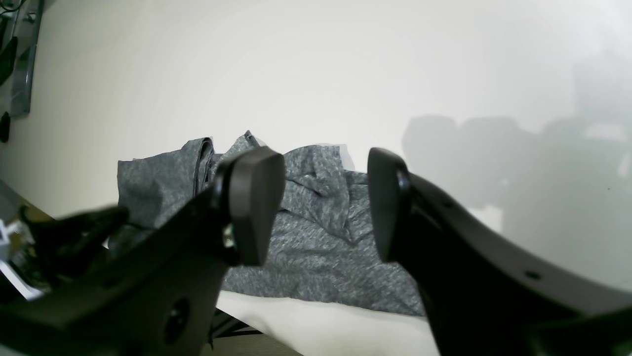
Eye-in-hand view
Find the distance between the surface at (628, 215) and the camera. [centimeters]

17.2cm

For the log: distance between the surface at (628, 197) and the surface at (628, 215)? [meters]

0.012m

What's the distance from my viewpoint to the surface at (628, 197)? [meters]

0.172m

